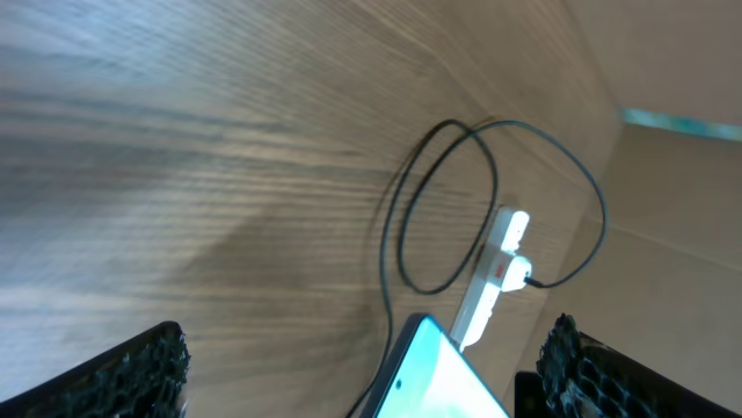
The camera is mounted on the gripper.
Q1. Pulling the white adapter at (x=503, y=267) to centre it in the picture: is the trailing edge its left or right side?
A1. Right.

Q2. To get the white adapter at (x=503, y=267) more centred, should the arm rotate the camera a bit right?
A2. Yes.

Q3. With +z pointing forward from the camera, does the phone at (x=429, y=384) have the lesser z coordinate compared with the white adapter at (x=503, y=267)?
A3. Yes.

